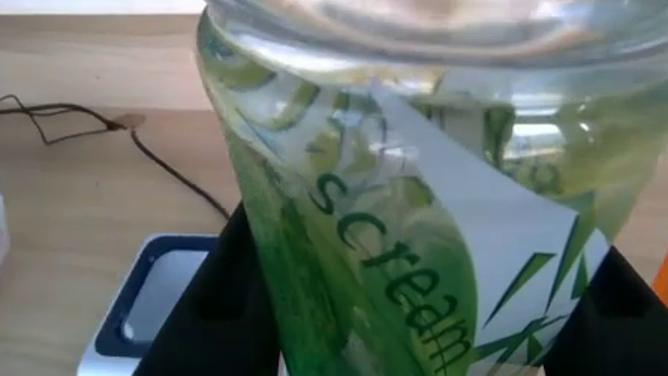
Question: Which sits in front relative to the camera, point x=11, y=132 or point x=89, y=246? Use a full sentence.
Answer: Point x=11, y=132 and point x=89, y=246 differ in depth, and the closer of them is point x=89, y=246.

Question: Which sits in front relative to the camera, point x=214, y=152 or point x=95, y=87? Use a full sentence.
Answer: Point x=214, y=152 and point x=95, y=87 differ in depth, and the closer of them is point x=214, y=152.

Question: Which sits in front relative to the camera, point x=641, y=342 or point x=87, y=108? Use a full sentence.
Answer: Point x=641, y=342 and point x=87, y=108 differ in depth, and the closer of them is point x=641, y=342.

Question: Tell me the distance from the viewpoint to point x=111, y=277. In mm, please. Use a full sentence.
Answer: The camera is separated from point x=111, y=277 by 403 mm.

